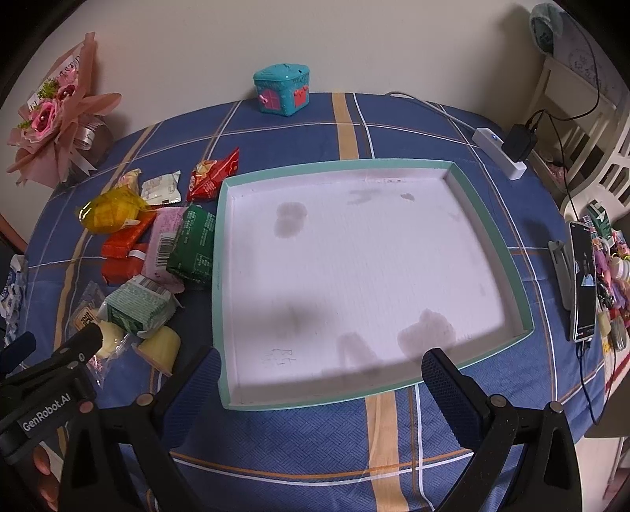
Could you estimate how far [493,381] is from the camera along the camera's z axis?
17.3 cm

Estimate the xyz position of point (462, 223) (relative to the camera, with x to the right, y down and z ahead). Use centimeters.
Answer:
(17.0, -6.5, 24.8)

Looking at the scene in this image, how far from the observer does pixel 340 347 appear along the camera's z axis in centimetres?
19.3

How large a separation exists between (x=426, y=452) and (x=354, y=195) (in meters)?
0.270

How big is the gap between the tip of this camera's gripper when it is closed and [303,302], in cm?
8.3

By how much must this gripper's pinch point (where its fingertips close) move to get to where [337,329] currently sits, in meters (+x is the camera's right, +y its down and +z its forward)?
(0.014, 0.007, 0.071)

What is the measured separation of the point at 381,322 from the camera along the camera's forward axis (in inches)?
7.93

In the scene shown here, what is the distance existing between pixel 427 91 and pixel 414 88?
3.3cm

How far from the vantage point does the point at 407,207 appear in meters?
0.255

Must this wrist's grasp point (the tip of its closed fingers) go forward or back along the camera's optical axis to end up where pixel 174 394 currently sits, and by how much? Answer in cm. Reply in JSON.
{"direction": "back", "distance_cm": 6.4}

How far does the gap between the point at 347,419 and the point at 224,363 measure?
107 mm

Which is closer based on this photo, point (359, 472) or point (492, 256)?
point (359, 472)

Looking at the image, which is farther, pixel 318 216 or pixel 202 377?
pixel 318 216

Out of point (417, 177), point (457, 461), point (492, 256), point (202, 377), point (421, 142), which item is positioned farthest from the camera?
point (421, 142)

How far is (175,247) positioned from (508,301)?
33.8 centimetres

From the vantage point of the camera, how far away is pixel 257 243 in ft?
0.772

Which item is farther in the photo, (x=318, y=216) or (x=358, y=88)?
(x=358, y=88)

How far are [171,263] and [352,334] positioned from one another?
0.172 metres

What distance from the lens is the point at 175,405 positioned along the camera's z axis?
0.205 ft

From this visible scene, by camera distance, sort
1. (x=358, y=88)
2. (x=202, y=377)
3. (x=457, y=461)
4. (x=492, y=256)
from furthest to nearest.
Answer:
(x=358, y=88)
(x=492, y=256)
(x=457, y=461)
(x=202, y=377)

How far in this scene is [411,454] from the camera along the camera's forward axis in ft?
0.498

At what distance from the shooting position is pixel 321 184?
267 mm

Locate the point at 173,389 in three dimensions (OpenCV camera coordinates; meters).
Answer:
(-0.051, 0.039, 0.067)

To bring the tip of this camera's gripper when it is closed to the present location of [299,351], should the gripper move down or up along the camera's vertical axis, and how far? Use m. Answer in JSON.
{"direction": "down", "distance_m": 0.025}

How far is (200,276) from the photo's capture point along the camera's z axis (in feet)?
0.660

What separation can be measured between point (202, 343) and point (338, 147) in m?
0.292

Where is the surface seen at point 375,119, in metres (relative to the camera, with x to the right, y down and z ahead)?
(0.096, -0.267, 0.339)
